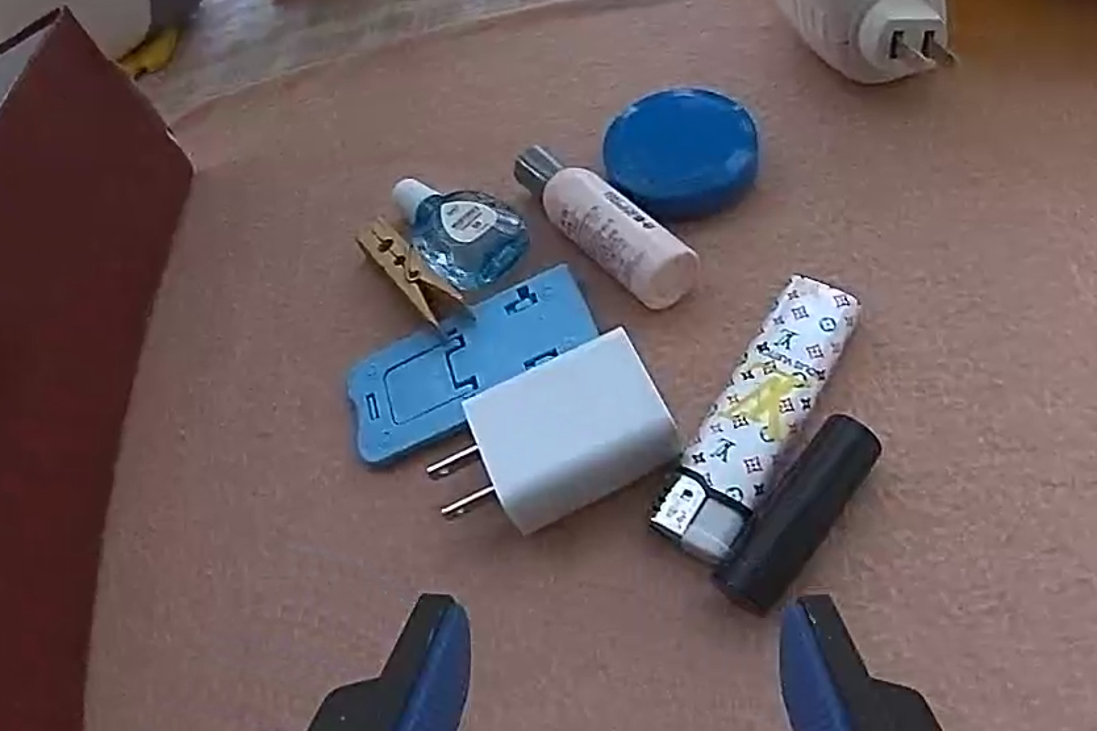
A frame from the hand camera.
If this image had been mistakenly mirrored left-to-right, on which side of the patterned lighter near <771, 413> would the white charger near <560, 445> appear, right or left?
=> right
Which of the white charger near <560, 445> or the wooden clothespin near <400, 270> survives longer if the picture is cropped downward from its top?
=> the white charger
Measured horizontally, which is nearer the right border of the photo: the eye-drop bottle near <461, 234> or the black tube near <796, 512>?
=> the black tube
If you scanned the image starting at its right edge, which would you reach last, the wooden clothespin near <400, 270> or the small white bottle near <618, 242>?
=> the wooden clothespin
